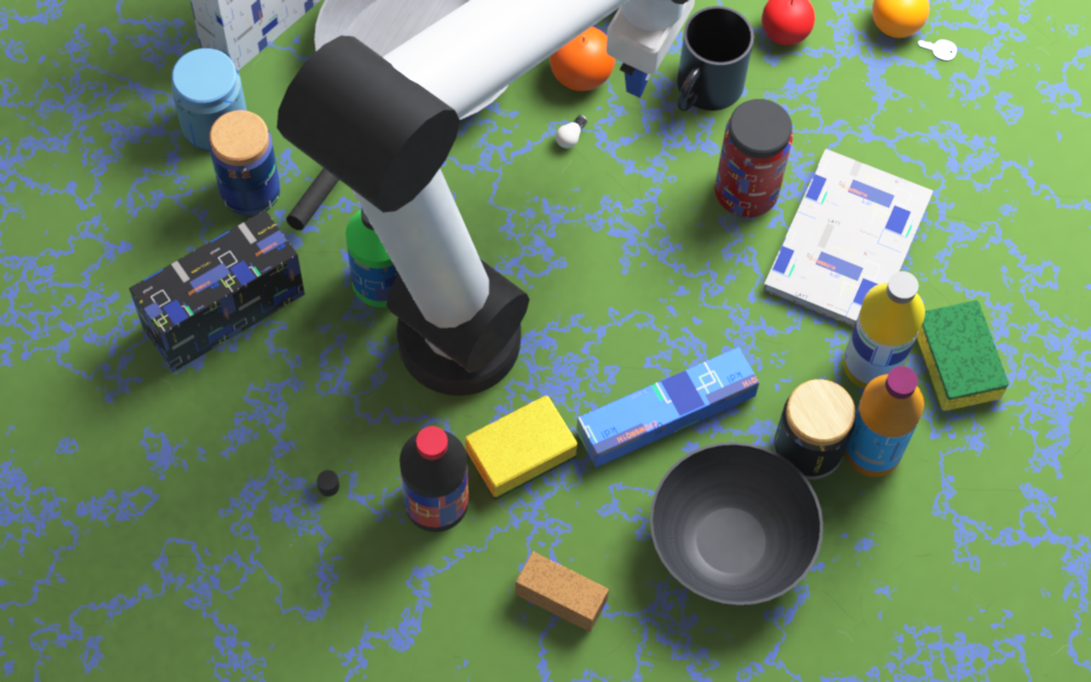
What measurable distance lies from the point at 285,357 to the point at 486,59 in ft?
1.993

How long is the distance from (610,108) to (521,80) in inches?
4.28

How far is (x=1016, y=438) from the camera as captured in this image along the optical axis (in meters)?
2.235

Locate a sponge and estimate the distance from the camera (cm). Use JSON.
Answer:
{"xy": [521, 447], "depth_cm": 217.7}

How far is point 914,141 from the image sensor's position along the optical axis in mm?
2390

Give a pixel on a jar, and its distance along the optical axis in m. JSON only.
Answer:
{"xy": [204, 92], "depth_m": 2.276}

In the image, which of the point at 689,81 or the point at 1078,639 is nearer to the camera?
the point at 1078,639

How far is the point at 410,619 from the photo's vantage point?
2.134 meters

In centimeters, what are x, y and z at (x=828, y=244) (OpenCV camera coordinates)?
(31.1, -10.7, 231.2)

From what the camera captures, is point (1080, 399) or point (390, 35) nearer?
point (1080, 399)

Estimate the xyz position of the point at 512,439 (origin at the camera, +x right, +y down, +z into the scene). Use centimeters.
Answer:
(-3.4, 10.2, 218.0)

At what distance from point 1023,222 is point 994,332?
0.473 feet

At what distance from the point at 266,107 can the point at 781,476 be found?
0.727 metres

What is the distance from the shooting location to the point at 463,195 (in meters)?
2.347

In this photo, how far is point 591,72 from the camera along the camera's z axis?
2359 mm

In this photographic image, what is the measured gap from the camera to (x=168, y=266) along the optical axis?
2193mm

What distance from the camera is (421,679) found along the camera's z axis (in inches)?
82.94

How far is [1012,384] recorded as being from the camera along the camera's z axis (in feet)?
7.420
